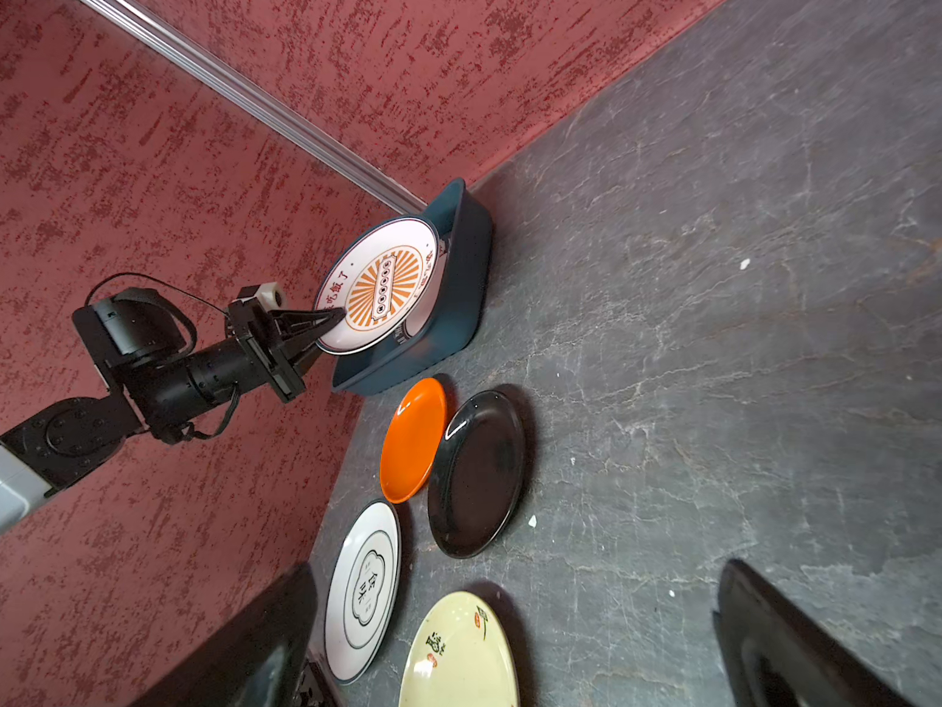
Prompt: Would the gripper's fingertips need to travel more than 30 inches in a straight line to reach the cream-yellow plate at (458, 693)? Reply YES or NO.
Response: NO

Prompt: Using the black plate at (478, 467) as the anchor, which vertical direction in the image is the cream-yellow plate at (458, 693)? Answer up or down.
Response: down

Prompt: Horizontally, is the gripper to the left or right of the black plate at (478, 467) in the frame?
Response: right

